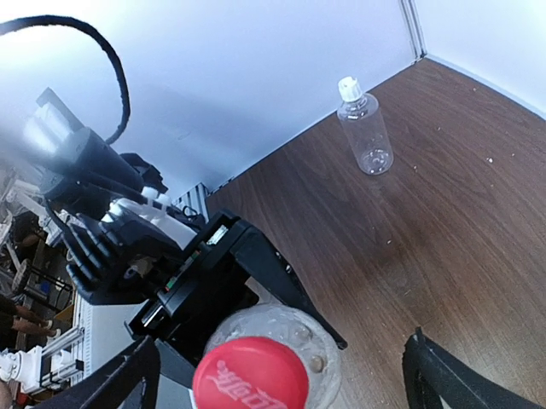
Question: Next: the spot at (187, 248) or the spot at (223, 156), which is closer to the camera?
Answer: spot at (187, 248)

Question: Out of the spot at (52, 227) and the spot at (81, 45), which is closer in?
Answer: spot at (81, 45)

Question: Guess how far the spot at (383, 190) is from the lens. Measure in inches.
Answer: 18.9

